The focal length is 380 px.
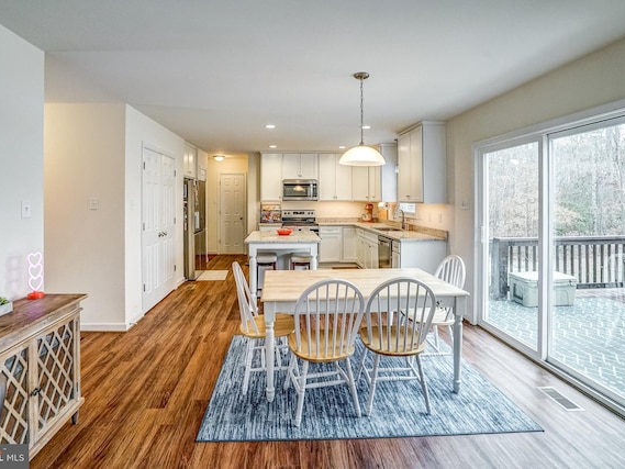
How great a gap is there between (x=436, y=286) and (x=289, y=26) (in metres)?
1.99

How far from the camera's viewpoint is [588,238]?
111 inches

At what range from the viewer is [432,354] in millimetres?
3179

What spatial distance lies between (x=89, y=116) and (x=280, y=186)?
404 cm

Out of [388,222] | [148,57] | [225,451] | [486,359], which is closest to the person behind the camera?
[225,451]

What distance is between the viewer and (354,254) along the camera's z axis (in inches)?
297

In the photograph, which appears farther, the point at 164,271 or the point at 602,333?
the point at 164,271

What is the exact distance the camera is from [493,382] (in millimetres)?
2849

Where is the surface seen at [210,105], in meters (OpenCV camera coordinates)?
(-1.09, -1.36, 4.02)

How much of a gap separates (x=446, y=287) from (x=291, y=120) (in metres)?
2.94

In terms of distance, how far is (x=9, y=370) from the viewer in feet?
5.58

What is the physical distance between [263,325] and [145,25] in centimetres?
213

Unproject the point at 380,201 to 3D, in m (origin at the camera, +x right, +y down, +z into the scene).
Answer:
(1.25, -0.61, 7.08)

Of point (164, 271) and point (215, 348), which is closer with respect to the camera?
point (215, 348)

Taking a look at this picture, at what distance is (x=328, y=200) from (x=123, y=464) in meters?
6.24

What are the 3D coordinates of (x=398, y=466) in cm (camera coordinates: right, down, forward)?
(43, 117, 193)

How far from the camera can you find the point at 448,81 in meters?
3.28

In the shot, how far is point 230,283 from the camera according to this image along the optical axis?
6.30 meters

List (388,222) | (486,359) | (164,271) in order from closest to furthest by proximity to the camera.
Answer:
(486,359) < (164,271) < (388,222)

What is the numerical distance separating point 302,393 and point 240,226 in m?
7.49

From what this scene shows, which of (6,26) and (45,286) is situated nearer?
(6,26)

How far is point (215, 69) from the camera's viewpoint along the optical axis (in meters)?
2.93

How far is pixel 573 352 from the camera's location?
2.98m
